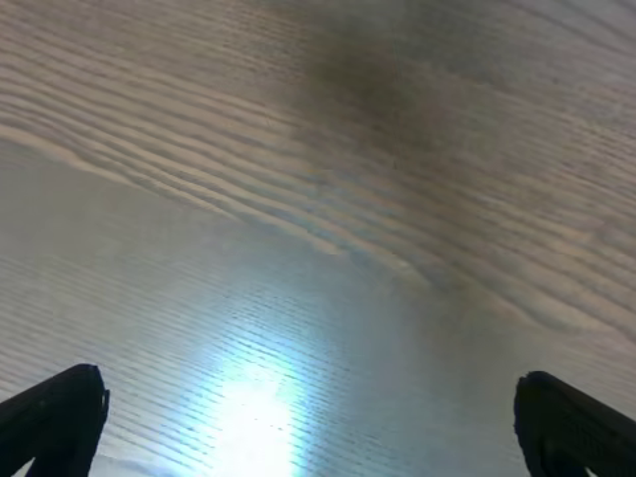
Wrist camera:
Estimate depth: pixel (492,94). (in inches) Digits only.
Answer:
11.5
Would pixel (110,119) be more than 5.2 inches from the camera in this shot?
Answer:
yes
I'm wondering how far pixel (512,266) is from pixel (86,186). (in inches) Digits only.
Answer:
11.7
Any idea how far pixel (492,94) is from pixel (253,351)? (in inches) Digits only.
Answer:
9.4
